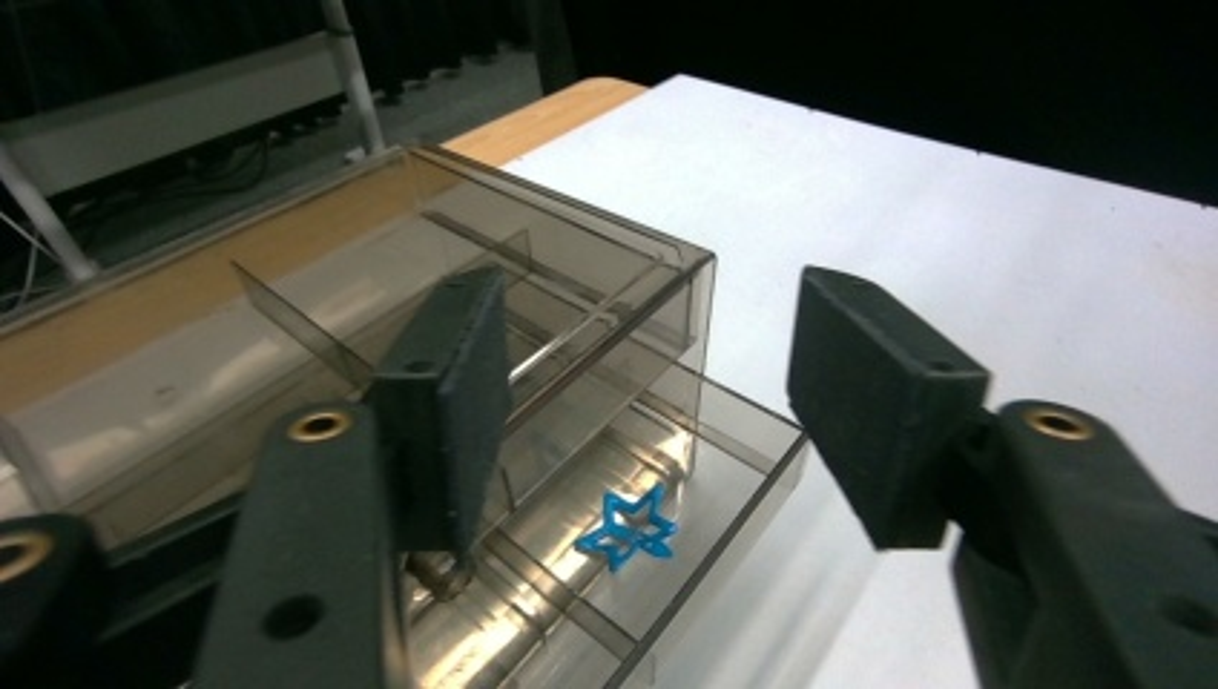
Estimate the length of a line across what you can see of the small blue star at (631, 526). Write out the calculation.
True size ≈ 2.4 cm
Opposite edges: (582, 537), (664, 519)
Size in the image = √((664 − 582)² + (537 − 519)²) = 84 px
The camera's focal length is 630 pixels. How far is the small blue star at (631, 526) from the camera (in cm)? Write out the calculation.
Depth = focal length × true size / size in the image = 630 × 2.4 / 84 = 18.0 cm
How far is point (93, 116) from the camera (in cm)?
131.6
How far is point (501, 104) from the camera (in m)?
2.135
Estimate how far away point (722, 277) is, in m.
0.342
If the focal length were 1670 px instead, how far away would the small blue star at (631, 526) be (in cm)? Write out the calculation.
Depth = focal length × true size / size in the image = 1670 × 2.4 / 84 = 47.7 cm
